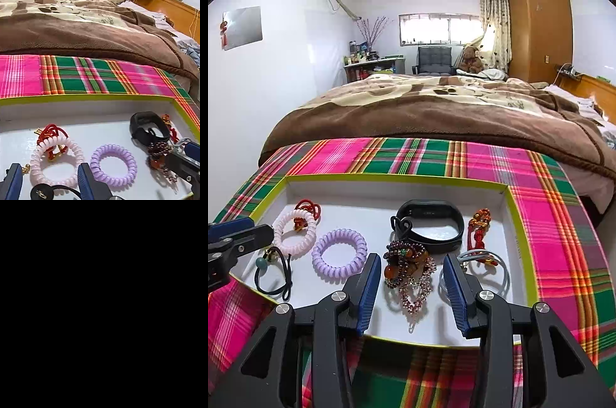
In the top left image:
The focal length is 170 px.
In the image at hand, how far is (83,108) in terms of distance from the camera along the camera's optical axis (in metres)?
0.22

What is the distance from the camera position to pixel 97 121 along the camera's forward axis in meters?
0.23

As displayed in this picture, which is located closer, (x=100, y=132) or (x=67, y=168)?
(x=67, y=168)

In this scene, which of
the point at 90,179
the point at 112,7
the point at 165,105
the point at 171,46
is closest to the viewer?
the point at 90,179

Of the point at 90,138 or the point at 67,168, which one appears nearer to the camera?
the point at 67,168

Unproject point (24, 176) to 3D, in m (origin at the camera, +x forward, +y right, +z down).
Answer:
(0.139, -0.068, 0.072)

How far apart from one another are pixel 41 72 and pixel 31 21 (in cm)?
51.0

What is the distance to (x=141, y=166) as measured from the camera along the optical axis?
19.6 centimetres

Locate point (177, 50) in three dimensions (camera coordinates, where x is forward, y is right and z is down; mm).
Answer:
(988, 505, -313)

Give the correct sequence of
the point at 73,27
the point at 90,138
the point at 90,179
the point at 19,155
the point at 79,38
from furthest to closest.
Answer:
the point at 73,27
the point at 79,38
the point at 90,138
the point at 19,155
the point at 90,179

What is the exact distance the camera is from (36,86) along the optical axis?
0.25 metres

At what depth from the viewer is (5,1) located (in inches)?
35.72

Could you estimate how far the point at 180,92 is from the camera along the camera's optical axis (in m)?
0.40

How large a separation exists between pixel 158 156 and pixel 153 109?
0.315ft

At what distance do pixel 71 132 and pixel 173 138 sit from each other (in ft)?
0.51

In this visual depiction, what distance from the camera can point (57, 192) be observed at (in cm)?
13.9

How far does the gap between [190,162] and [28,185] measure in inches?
6.24

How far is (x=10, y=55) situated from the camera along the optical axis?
11.71 inches

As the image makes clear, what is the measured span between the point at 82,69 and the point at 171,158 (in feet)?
0.74

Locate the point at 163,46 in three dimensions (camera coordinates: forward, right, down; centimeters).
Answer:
(91.4, 37.8, -30.2)

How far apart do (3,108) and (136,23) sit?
4.325 feet

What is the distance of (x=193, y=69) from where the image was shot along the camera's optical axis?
96.1cm

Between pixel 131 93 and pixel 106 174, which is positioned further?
pixel 131 93
